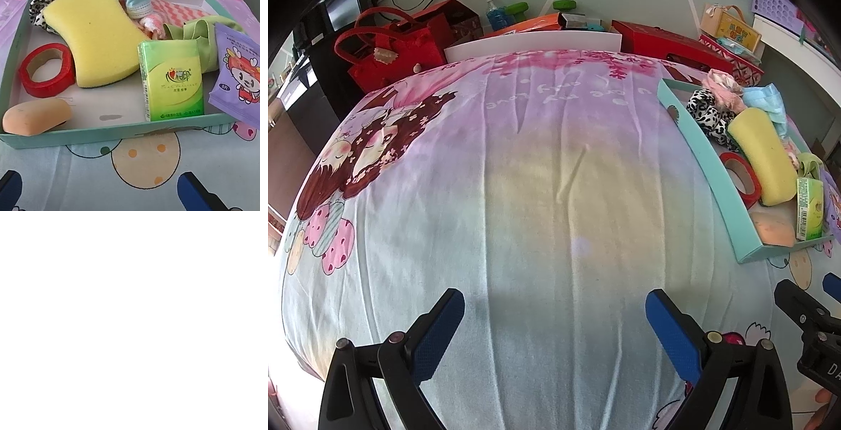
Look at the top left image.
Verify: the surface at <189, 17> has smaller depth from the camera than the peach sponge seen at <36, 115>.
a. Yes b. No
b. No
From the camera's point of view, is the surface at <243, 142> more than 0.3 m away?
a. Yes b. No
b. No
So is the teal tray seen at <64, 138> further from the camera than 0.1 m, would you say?
a. Yes b. No
a. Yes
What's the range from the camera to the surface at <251, 100>?
a. 0.134 m b. 0.092 m
a. 0.134 m
